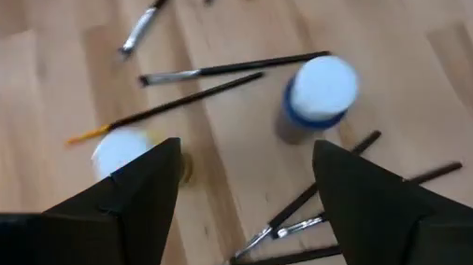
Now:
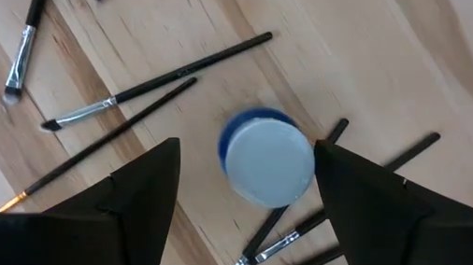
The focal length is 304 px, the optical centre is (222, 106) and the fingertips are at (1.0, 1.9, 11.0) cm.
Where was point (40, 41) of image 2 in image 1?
[156, 21]
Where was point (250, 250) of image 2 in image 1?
[274, 223]
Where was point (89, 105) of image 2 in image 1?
[177, 73]
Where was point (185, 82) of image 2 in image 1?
[253, 74]
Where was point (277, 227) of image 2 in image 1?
[302, 209]
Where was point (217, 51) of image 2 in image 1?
[283, 56]
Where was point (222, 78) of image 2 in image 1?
[282, 78]
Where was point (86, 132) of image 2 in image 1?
[167, 93]
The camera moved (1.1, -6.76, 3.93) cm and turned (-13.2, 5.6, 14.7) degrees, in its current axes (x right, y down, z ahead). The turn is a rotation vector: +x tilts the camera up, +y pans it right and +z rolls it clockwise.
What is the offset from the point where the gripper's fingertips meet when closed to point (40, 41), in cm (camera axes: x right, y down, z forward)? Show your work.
Same point in image 1: (156, 21)
Lens distortion: small
Corrected for the turn = (156, 21) rotated by (13.2, -5.6, -14.7) degrees = (85, -38)
Parallax in y = -38 - 41 = -79 px
Pixels from centre = -38 - 106 = -144 px
Depth = (focal length * move down - pixels from centre * move ahead) / parallax = (304 * (-6.76) - (-144) * 3.93) / (-79) = (-2055.04 - (-565.92)) / (-79) = -1489.12 / (-79) = 18.8 cm
Right of the camera = (x - centre x) * depth / focal length = (40 - 222) * 18.8 / 304 = -11.3 cm
Down from the camera = (y - centre y) * depth / focal length = (41 - 106) * 18.8 / 304 = -4.0 cm
From the fingertips = (right, down, depth) - fingertips = (-11.3, -4.0, 18.8) - (1.0, 1.9, 11.0) = (-12.3, -5.9, 7.8) cm
If I closed now, would that point be between the fingertips? no
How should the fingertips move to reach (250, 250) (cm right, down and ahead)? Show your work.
Same point in image 1: (274, 223)
Lens distortion: small
Corrected for the turn = (274, 223) rotated by (13.2, -5.6, -14.7) degrees = (259, 136)
Parallax in y = 136 - 250 = -114 px
Pixels from centre = 136 - 106 = 30 px
Depth = (focal length * move down - pixels from centre * move ahead) / parallax = (304 * (-6.76) - 30 * 3.93) / (-114) = (-2055.04 - 117.9) / (-114) = -2172.94 / (-114) = 19.1 cm
Right of the camera = (x - centre x) * depth / focal length = (250 - 222) * 19.1 / 304 = 1.8 cm
Down from the camera = (y - centre y) * depth / focal length = (250 - 106) * 19.1 / 304 = 9.0 cm
From the fingertips = (right, down, depth) - fingertips = (1.8, 9.0, 19.1) - (1.0, 1.9, 11.0) = (0.8, 7.1, 8.1) cm
If I closed now, would that point be between the fingertips? no
